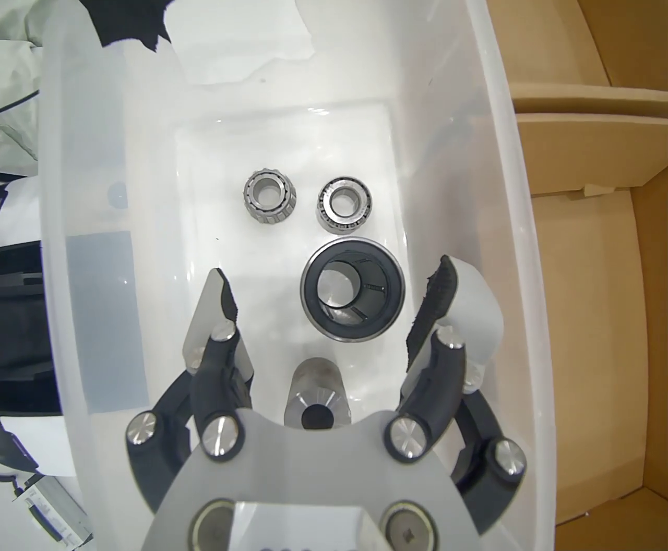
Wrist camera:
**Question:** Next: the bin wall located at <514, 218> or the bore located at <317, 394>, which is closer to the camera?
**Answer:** the bin wall

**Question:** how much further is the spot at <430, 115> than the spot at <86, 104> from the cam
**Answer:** about 3.4cm

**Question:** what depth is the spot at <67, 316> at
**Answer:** about 9.0cm

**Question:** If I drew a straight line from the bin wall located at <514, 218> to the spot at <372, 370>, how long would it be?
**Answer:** about 13.9cm

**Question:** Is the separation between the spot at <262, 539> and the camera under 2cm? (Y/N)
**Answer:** N

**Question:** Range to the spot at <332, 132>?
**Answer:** about 19.2cm

